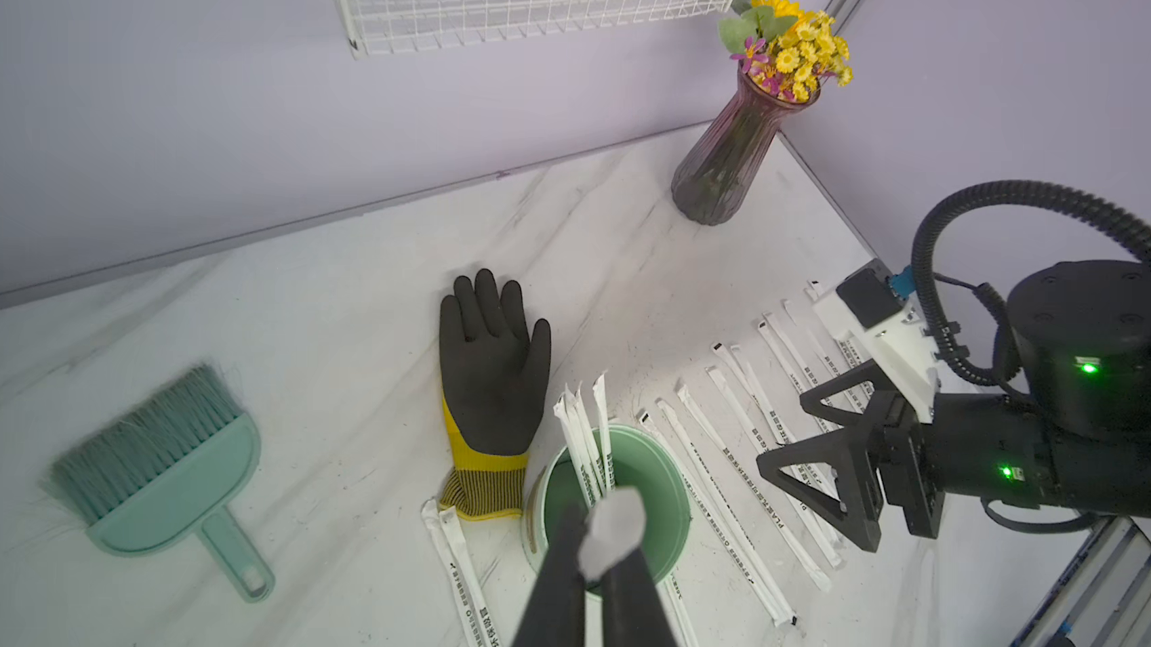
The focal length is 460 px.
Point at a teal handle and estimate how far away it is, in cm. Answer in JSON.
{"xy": [224, 538], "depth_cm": 37.2}
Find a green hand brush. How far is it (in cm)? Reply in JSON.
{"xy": [152, 479], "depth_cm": 37.7}
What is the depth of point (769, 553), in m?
0.468
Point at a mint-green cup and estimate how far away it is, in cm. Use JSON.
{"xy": [644, 465], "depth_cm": 36.5}
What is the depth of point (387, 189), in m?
0.565
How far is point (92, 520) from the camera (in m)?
0.356
